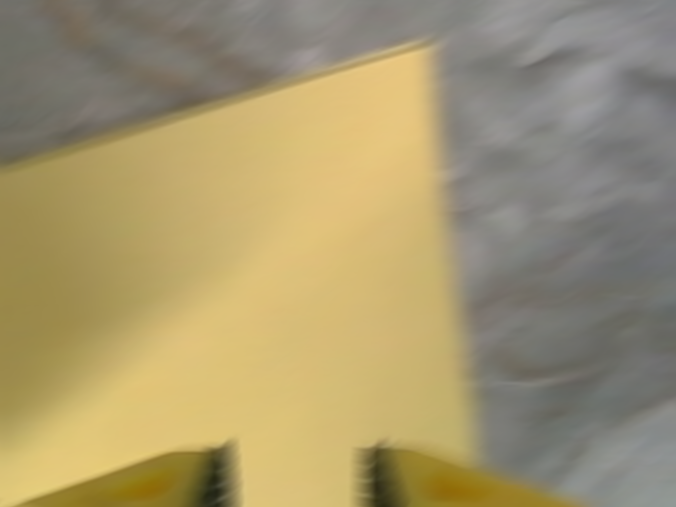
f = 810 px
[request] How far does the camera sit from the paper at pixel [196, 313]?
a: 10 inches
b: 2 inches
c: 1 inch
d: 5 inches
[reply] d
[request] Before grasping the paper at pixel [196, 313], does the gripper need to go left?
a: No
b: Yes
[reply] b
